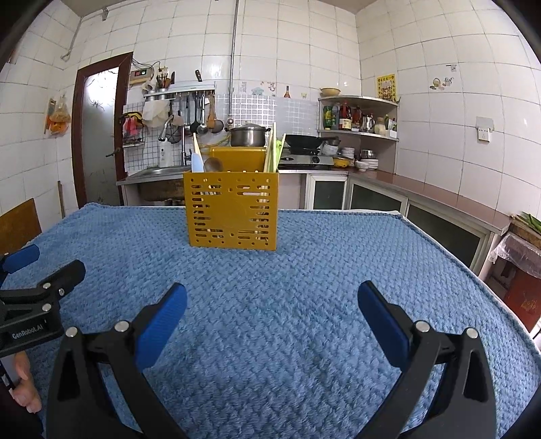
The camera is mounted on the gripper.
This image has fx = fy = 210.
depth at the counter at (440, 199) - 0.76 metres
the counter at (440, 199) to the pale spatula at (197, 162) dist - 1.04 metres
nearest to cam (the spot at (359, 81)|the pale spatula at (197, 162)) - The pale spatula at (197, 162)
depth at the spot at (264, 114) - 1.64 metres
